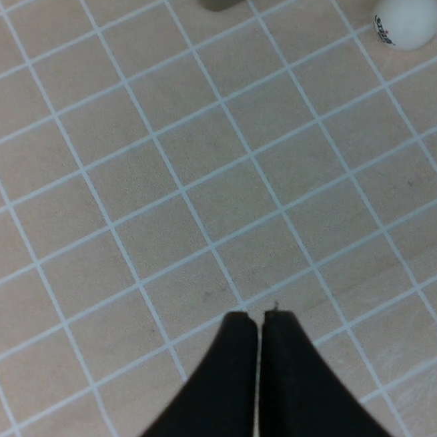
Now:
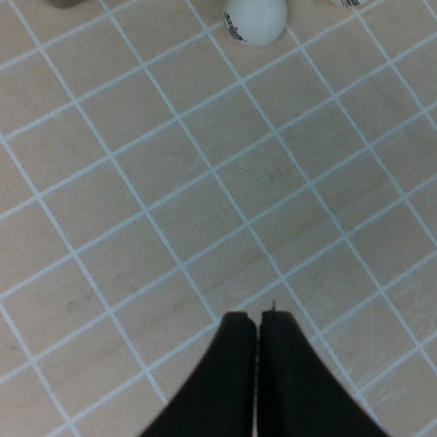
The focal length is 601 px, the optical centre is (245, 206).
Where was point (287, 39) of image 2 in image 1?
[436, 44]
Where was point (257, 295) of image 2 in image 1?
[389, 303]
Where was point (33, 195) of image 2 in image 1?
[177, 188]
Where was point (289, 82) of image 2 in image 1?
[435, 87]
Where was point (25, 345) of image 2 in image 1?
[163, 329]
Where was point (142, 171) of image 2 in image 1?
[280, 171]
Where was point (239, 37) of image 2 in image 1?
[388, 41]
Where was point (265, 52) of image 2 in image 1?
[410, 56]
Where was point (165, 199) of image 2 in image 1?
[302, 200]
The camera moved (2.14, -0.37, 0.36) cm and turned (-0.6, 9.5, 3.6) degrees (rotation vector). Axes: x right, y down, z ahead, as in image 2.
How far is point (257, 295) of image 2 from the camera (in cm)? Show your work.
Same point in image 1: (389, 303)
Lens distortion: small
Without the rotation = (389, 303) rotated by (0.6, -9.5, -3.6) degrees = (292, 288)
Shift in x = 292 - 257 = 35 px
Pixels from centre = 292 - 245 = 47 px
Depth = (focal length * move right - pixels from centre * move ahead) / shift = (601 * 2.14 - 47 * 0.36) / 35 = (1286.14 - 16.92) / 35 = 1269.22 / 35 = 36.3 cm
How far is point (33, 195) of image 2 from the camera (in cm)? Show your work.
Same point in image 1: (177, 188)
Lens distortion: small
Without the rotation = (177, 188) rotated by (0.6, -9.5, -3.6) degrees = (72, 189)
Shift in x = 72 - 33 = 39 px
Pixels from centre = 72 - 245 = -173 px
Depth = (focal length * move right - pixels from centre * move ahead) / shift = (601 * 2.14 - (-173) * 0.36) / 39 = (1286.14 - (-62.28)) / 39 = 1348.42 / 39 = 34.6 cm
